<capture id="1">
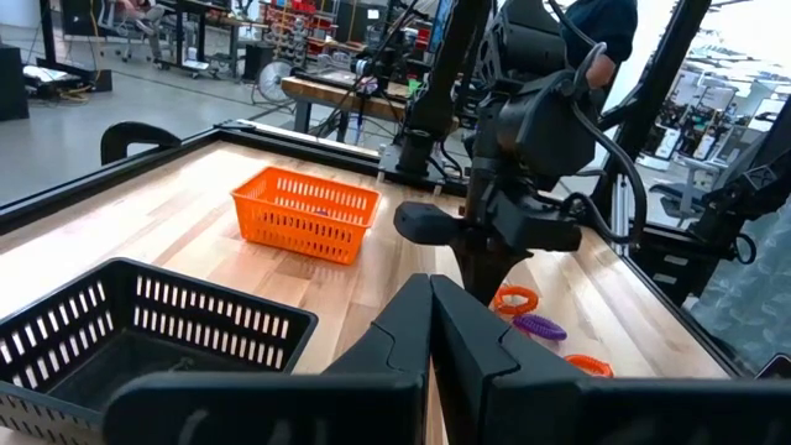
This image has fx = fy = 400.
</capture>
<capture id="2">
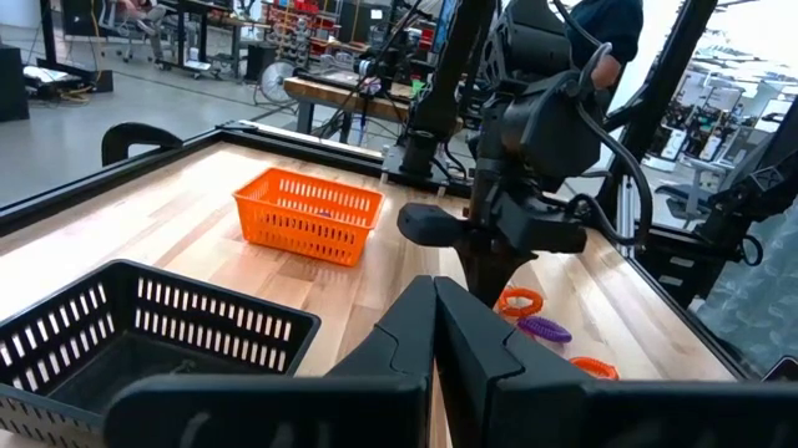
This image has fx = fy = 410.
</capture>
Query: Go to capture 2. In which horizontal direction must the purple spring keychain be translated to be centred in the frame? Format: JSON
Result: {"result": "left"}
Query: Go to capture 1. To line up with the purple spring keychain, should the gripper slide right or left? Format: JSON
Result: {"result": "right"}
